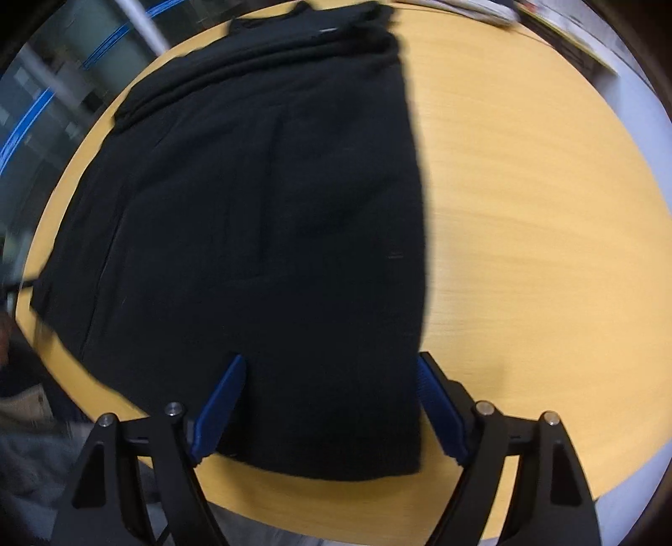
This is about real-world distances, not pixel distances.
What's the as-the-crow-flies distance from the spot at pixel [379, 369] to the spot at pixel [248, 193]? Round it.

The straight-line distance between the spot at pixel [379, 369] and the spot at pixel [248, 193] is 14 centimetres.

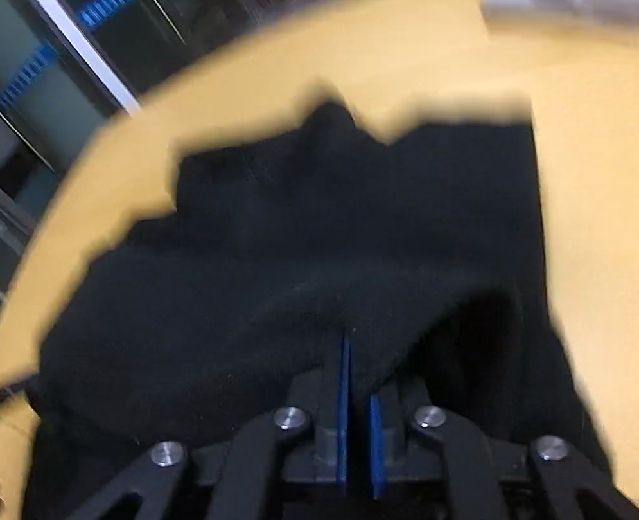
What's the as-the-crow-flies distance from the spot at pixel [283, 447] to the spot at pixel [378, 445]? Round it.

The straight-line distance between the spot at pixel [283, 447] and the spot at pixel [378, 445] is 2 centimetres.

